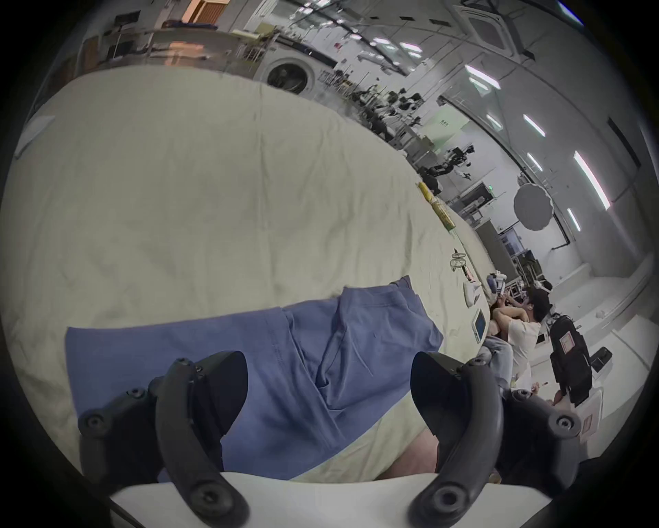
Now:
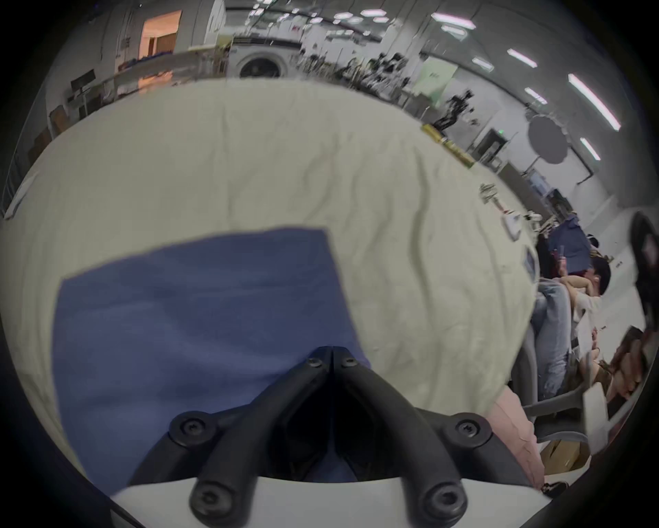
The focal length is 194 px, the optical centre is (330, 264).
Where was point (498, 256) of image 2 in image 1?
[450, 320]
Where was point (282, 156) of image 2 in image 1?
[312, 218]
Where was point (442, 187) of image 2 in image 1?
[421, 256]
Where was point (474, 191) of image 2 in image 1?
[447, 256]
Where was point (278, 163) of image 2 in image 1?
[308, 224]
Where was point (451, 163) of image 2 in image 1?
[435, 227]
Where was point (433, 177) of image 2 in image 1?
[416, 246]
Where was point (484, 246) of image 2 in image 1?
[441, 311]
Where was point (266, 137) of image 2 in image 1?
[299, 189]
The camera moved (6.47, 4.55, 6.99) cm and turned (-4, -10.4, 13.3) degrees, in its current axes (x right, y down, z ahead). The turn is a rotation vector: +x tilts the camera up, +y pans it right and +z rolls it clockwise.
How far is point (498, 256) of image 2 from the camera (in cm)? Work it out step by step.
In image 1: (450, 320)
Lens distortion: too large to triangulate
Depth by eye ≈ 28.1 cm
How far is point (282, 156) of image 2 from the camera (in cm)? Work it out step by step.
In image 1: (312, 218)
Lens distortion: too large to triangulate
Depth by eye ≈ 21.3 cm
